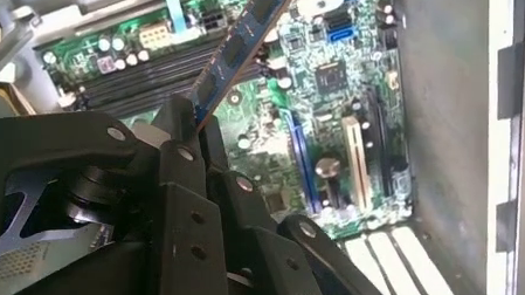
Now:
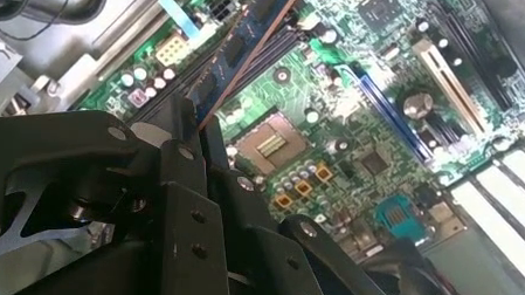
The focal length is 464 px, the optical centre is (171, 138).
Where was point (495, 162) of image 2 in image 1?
[363, 235]
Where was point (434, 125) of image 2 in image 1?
[332, 188]
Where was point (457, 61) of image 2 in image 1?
[369, 144]
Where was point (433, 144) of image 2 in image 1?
[325, 203]
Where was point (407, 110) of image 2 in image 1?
[318, 168]
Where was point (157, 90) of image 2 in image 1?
[126, 65]
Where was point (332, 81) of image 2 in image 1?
[272, 120]
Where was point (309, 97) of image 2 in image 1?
[247, 126]
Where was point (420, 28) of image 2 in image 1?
[353, 106]
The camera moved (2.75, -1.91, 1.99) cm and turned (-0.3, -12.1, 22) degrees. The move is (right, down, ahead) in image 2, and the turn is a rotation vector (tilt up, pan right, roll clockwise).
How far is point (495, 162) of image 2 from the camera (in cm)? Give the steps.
In image 1: (363, 235)
Lens distortion: small
Corrected for the turn = (363, 235) rotated by (0.3, 12.1, -22) degrees = (515, 136)
Shift in y = 136 - 162 = -26 px
Pixels from centre = 136 - 138 = -2 px
Depth = (focal length * move down - pixels from centre * move ahead) / shift = (464 * (-1.91) - (-2) * 1.99) / (-26) = (-886.24 - (-3.98)) / (-26) = -882.26 / (-26) = 33.9 cm
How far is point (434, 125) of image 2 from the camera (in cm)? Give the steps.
In image 1: (332, 188)
Lens distortion: small
Corrected for the turn = (332, 188) rotated by (0.3, 12.1, -22) degrees = (458, 100)
Shift in y = 100 - 125 = -25 px
Pixels from centre = 100 - 138 = -38 px
Depth = (focal length * move down - pixels from centre * move ahead) / shift = (464 * (-1.91) - (-38) * 1.99) / (-25) = (-886.24 - (-75.62)) / (-25) = -810.62 / (-25) = 32.4 cm
